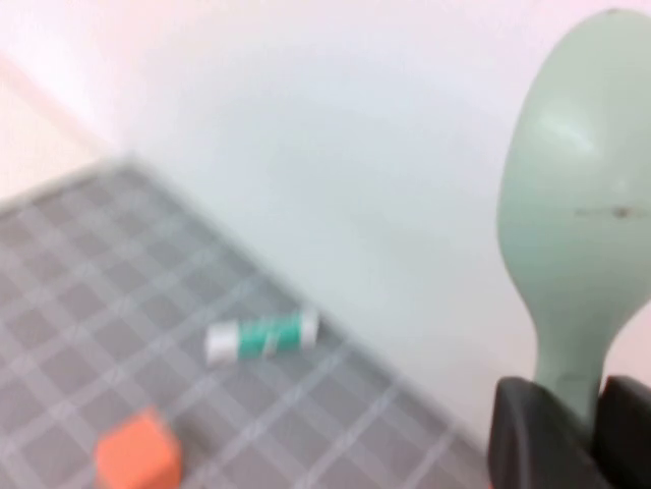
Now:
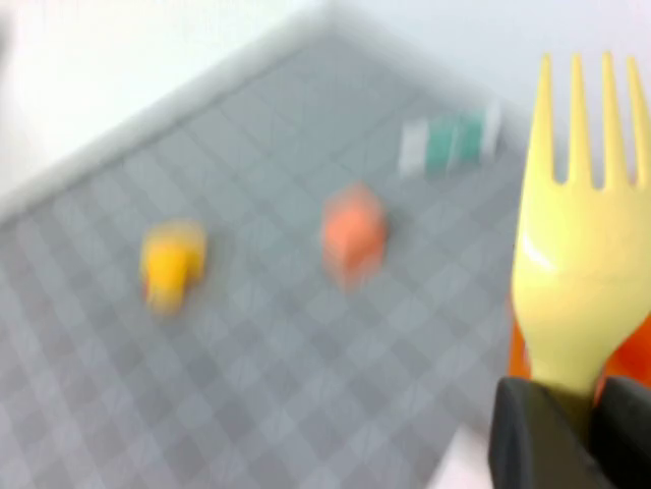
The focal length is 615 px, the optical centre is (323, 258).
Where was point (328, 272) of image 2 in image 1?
out of view
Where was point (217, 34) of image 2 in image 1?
out of view
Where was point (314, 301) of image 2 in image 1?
out of view
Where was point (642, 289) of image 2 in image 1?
out of view
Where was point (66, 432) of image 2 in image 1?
out of view
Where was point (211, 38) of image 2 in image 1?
out of view
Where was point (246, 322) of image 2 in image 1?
out of view
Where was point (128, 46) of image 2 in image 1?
out of view
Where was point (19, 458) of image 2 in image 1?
out of view
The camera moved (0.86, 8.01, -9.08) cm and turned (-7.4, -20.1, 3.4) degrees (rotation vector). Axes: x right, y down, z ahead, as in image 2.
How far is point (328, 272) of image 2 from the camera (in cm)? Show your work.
Match in image 1: out of view, so can't triangulate
Estimated depth: about 47.9 cm
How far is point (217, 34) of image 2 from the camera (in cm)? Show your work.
Match in image 1: out of view, so can't triangulate
Estimated depth: about 67.4 cm
